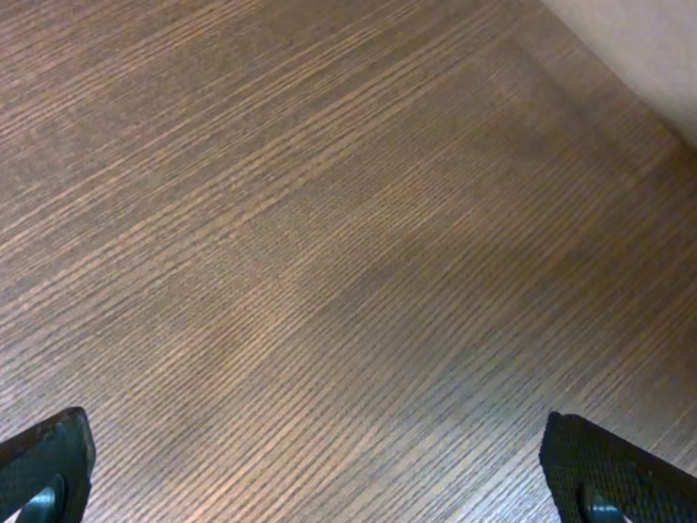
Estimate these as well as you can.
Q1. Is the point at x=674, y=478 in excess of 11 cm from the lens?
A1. No

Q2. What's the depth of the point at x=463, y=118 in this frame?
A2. That's 24 cm.

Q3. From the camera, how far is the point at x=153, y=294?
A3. Around 19 cm.

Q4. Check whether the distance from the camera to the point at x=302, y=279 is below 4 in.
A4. No

